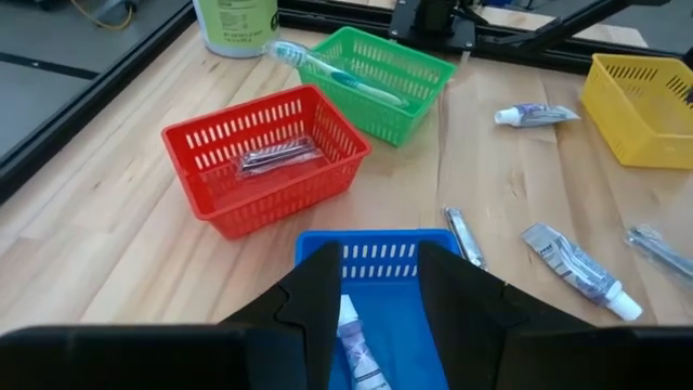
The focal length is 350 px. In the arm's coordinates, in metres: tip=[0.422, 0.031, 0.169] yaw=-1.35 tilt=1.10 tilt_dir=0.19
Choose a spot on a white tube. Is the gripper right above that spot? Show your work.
White tube: pixel (357, 347)
Spot straight below the gripper: below the image
Gap right in the image ~ 0.003 m
Gap up in the image ~ 0.023 m
Image right, in the arm's axes = (cos(yaw), sin(yaw)) = (cos(-1.35), sin(-1.35)) = (0.219, -0.976)
Image up, in the arm's axes = (-sin(yaw), cos(yaw)) = (0.976, 0.219)
Move = gap right * image right + gap up * image up = 0.003 * (0.219, -0.976) + 0.023 * (0.976, 0.219) = (0.023, 0.002) m
Goal = tip + move = (0.422, 0.031) + (0.023, 0.002) = (0.445, 0.033) m
Distance to move = sqrt(0.023**2 + 0.002**2) = 0.023 m
Lined up (within 0.02 m)? 0.023 >= 0.02, so no
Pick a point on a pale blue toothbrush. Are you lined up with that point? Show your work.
Pale blue toothbrush: pixel (337, 70)
Spot straight below the gripper: below the image
Gap right in the image ~ -0.020 m
Gap up in the image ~ 0.303 m
Image right, in the arm's axes = (cos(yaw), sin(yaw)) = (cos(-1.35), sin(-1.35)) = (0.219, -0.976)
Image up, in the arm's axes = (-sin(yaw), cos(yaw)) = (0.976, 0.219)
Move = gap right * image right + gap up * image up = -0.020 * (0.219, -0.976) + 0.303 * (0.976, 0.219) = (0.291, 0.086) m
Goal = tip + move = (0.422, 0.031) + (0.291, 0.086) = (0.713, 0.117) m
Distance to move = sqrt(0.291**2 + 0.086**2) = 0.303 m
Lined up (within 0.02 m)? 0.303 >= 0.02, so no
